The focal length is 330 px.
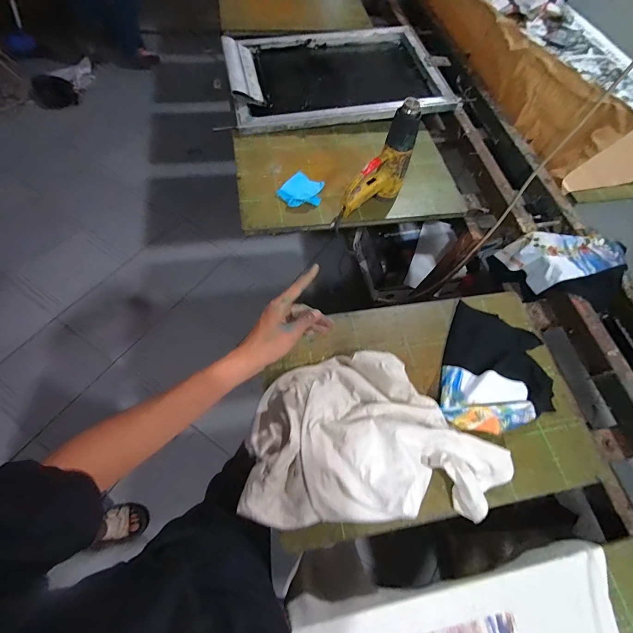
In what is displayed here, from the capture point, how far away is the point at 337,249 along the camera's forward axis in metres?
1.817

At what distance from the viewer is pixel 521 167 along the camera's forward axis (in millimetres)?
955

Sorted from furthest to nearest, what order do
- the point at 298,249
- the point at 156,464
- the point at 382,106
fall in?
the point at 298,249 > the point at 156,464 > the point at 382,106

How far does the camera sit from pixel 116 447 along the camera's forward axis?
0.366 metres

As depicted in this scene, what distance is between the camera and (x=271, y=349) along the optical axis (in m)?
0.437

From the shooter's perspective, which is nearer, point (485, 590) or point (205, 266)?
point (485, 590)

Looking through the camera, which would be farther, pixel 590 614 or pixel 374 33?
pixel 374 33

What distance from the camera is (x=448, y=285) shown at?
145.9 centimetres

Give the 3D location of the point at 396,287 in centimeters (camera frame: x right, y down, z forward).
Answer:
(31.4, -11.4, 131.7)

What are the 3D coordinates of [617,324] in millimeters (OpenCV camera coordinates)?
(695, 19, 772)

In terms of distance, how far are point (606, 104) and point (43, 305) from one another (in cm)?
226.8

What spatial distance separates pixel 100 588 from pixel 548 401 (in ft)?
2.439

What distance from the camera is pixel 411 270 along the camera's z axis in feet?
4.124

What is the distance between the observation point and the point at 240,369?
42.2cm

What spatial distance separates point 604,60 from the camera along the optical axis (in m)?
1.269

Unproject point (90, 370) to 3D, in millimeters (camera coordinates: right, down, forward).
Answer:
(-1008, 240, 1491)

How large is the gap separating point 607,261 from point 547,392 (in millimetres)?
368

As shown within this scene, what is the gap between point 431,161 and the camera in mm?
970

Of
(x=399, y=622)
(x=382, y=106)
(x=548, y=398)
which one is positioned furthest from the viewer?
(x=382, y=106)

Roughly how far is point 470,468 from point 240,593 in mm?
398

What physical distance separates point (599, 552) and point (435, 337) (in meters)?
0.419

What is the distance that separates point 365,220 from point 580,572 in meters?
0.769

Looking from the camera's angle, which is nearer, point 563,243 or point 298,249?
point 563,243
